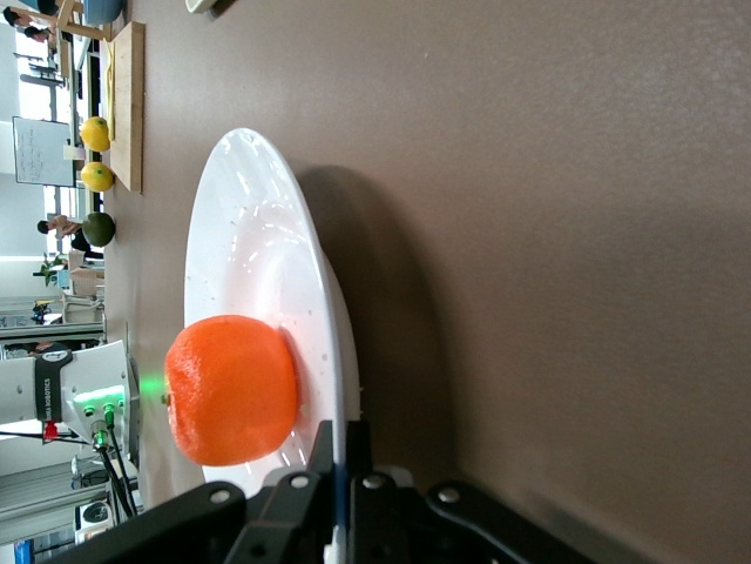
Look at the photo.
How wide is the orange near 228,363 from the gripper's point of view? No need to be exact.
2 inches
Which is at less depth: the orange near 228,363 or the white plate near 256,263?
the orange
